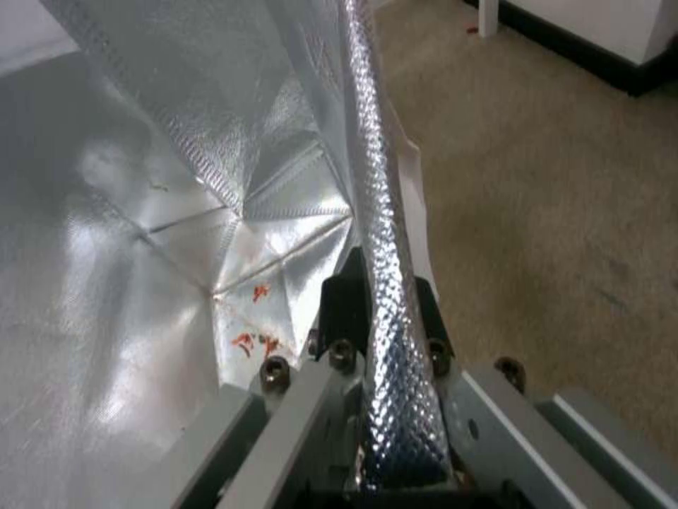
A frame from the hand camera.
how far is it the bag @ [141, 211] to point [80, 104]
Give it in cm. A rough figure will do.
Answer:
7
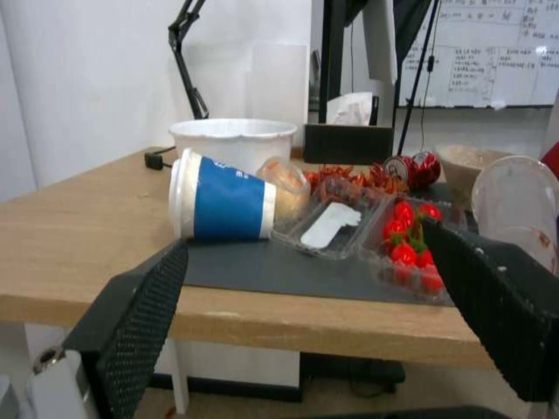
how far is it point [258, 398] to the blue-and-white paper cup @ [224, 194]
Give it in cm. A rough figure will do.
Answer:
92
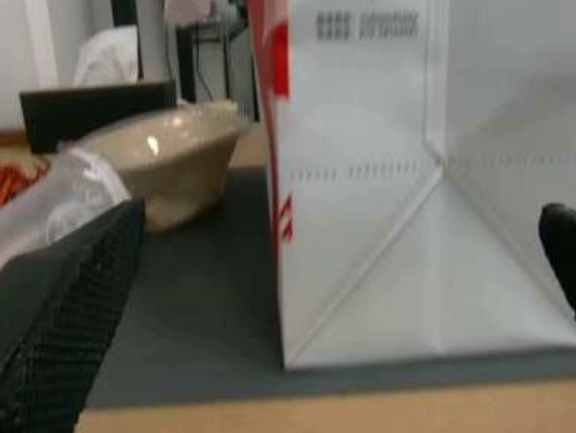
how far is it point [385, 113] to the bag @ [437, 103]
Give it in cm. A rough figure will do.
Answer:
3
